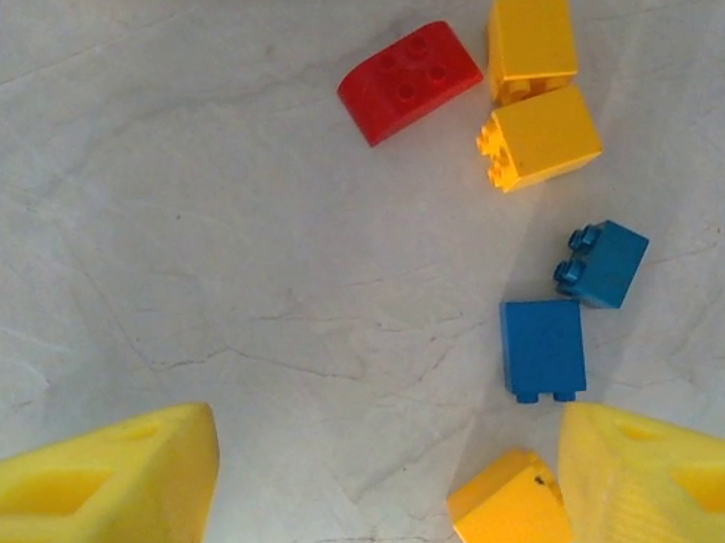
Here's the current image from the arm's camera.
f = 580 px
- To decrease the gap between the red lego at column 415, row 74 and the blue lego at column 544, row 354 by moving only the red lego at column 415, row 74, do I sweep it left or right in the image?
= right
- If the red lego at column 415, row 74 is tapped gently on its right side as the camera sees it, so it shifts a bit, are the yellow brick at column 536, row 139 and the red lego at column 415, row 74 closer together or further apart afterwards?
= further apart
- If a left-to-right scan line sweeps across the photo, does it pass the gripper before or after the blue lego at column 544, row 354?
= before
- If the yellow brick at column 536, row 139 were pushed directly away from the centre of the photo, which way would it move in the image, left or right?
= right
